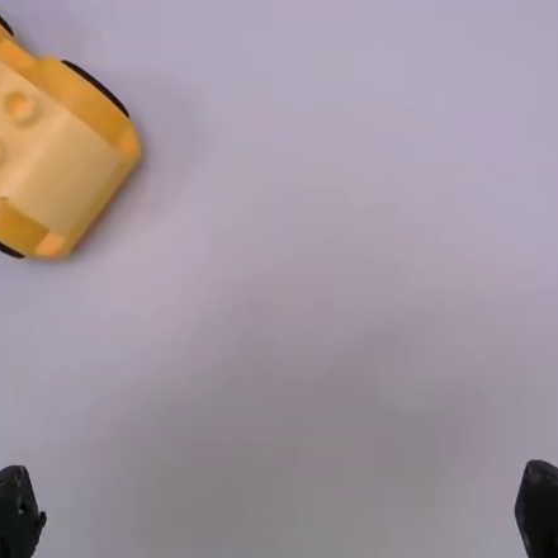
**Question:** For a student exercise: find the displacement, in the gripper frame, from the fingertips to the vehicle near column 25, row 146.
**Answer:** 71 mm left, 54 mm up and 75 mm forward

